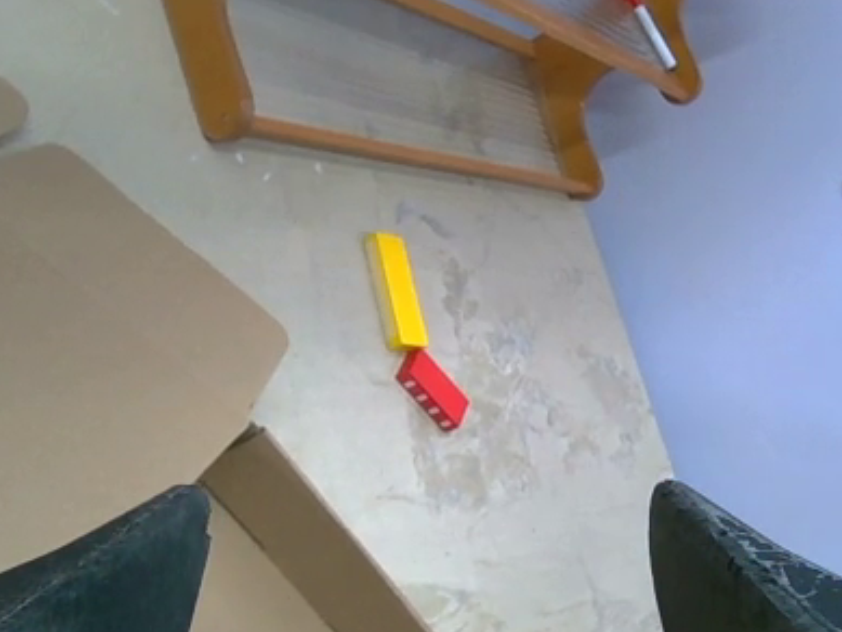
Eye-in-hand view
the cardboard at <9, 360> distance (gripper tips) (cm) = 28.1
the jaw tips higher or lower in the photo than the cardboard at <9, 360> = lower
